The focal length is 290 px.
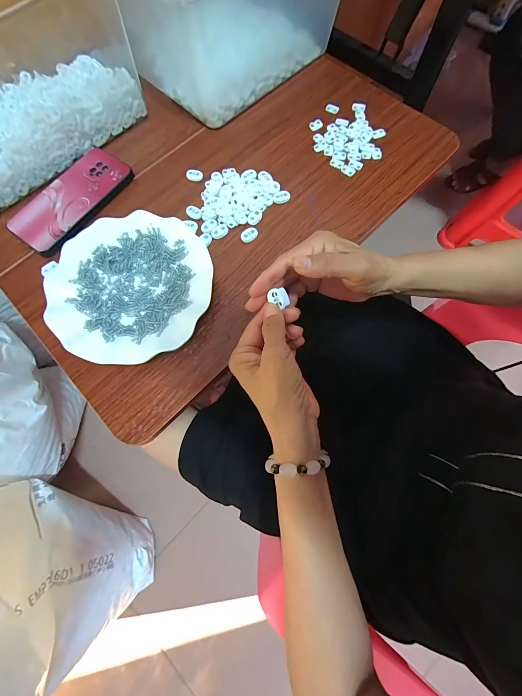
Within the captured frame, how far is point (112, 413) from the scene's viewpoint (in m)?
0.30

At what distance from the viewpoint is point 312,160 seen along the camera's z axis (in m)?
0.40

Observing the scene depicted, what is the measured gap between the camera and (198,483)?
38.7 centimetres

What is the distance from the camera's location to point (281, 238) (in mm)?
358

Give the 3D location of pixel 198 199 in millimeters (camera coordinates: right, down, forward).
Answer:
(-82, -197, 379)

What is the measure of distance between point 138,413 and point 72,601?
50.4 cm

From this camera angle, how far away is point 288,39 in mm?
406

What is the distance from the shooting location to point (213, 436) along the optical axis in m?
0.39

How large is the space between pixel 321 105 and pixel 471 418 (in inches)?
19.01

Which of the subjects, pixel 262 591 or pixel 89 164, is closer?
pixel 262 591

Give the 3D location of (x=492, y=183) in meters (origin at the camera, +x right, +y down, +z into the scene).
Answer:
(0.669, -0.477, 0.828)

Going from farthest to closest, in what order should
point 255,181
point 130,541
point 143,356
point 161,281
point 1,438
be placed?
point 130,541 > point 1,438 > point 255,181 > point 161,281 > point 143,356

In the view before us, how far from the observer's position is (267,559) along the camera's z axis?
338 millimetres

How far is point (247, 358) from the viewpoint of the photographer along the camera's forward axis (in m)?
0.26

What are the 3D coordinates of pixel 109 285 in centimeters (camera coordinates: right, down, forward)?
(-18.2, -7.5, 34.2)

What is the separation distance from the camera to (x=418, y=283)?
0.30 metres

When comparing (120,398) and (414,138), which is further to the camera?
(414,138)

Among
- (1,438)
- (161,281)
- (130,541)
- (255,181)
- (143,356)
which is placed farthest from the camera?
(130,541)

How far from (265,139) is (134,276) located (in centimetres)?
27.2

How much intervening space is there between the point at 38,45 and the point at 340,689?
33.27 inches

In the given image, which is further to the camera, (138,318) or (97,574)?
(97,574)

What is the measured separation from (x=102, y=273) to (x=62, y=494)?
529 mm

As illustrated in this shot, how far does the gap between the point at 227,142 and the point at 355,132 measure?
17.9cm
